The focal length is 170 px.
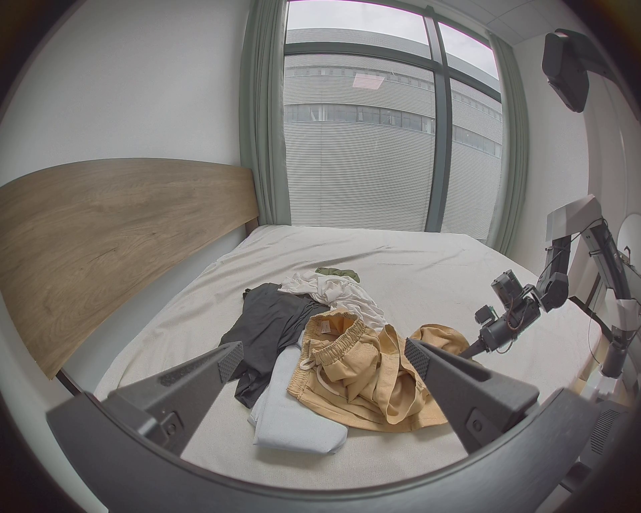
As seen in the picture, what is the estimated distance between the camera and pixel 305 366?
1.009 feet

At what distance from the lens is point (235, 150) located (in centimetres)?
108.7

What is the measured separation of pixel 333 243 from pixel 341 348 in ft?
2.650

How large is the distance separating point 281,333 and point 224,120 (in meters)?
1.307

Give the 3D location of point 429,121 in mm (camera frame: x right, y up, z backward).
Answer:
(1000, 1238, -1159)

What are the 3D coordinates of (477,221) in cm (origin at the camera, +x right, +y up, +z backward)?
(162.8, 36.7, -137.7)

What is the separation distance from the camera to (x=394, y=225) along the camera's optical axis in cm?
154.9

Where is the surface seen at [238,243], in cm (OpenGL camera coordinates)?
(-59.2, 9.9, -118.0)

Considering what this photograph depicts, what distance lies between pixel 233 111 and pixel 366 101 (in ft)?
3.520

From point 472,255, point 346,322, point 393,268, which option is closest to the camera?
point 346,322

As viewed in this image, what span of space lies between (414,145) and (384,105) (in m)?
0.438

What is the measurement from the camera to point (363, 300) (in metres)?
0.474

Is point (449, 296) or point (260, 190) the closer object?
point (449, 296)

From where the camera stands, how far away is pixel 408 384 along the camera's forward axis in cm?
24.5

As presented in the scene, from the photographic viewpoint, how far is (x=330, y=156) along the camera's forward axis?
1.343m

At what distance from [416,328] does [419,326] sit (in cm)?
1.5

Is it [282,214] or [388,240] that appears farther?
[282,214]

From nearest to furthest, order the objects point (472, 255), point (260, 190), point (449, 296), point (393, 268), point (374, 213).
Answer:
point (449, 296), point (393, 268), point (472, 255), point (260, 190), point (374, 213)

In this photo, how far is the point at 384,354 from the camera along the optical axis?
0.297 meters

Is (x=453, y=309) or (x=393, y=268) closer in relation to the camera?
(x=453, y=309)

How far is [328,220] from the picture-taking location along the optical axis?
5.067ft

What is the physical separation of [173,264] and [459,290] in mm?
1105

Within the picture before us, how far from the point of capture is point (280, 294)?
0.506 m
